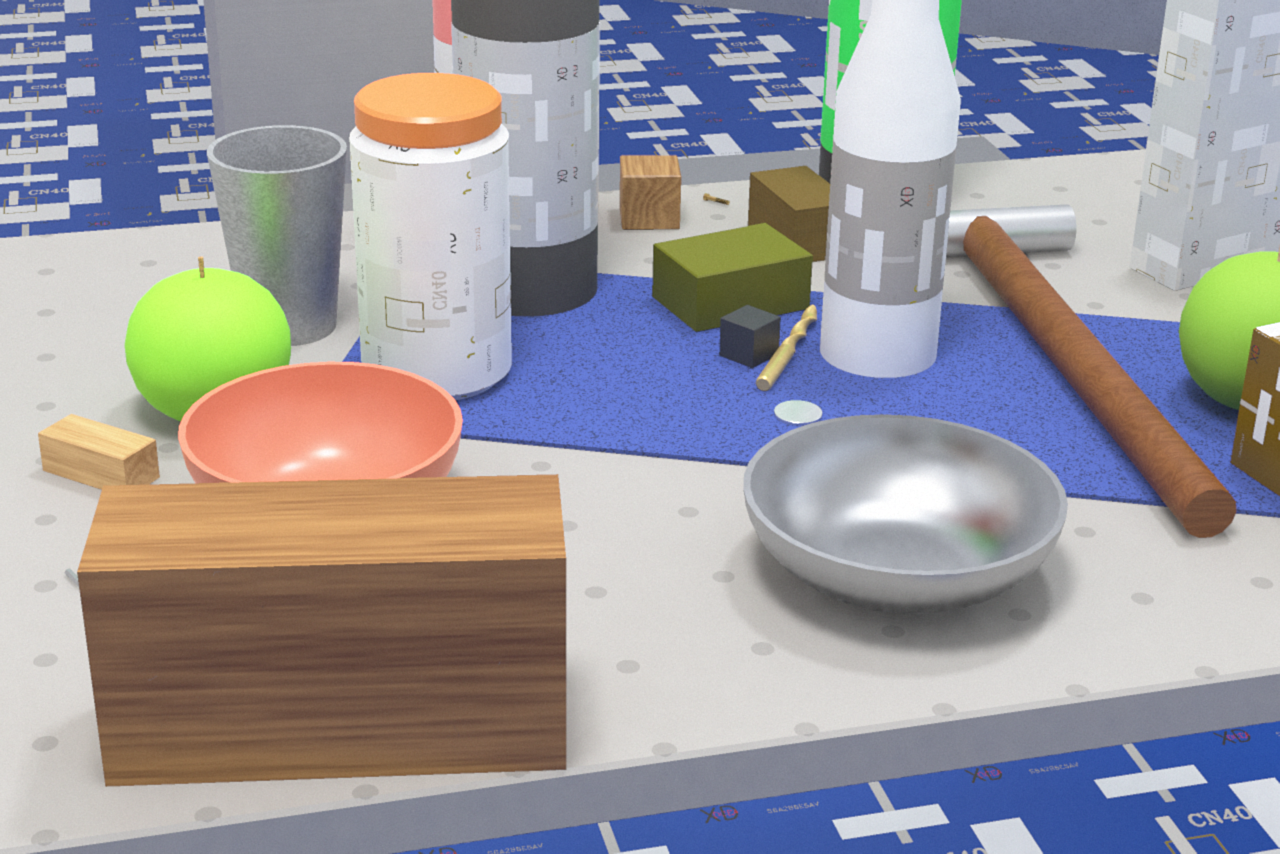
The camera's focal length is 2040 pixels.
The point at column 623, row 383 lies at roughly 1.02 meters from the camera.
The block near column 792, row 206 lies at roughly 1.15 meters from the camera.
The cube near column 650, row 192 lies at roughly 1.19 meters from the camera.
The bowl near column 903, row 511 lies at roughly 0.90 meters from the camera.
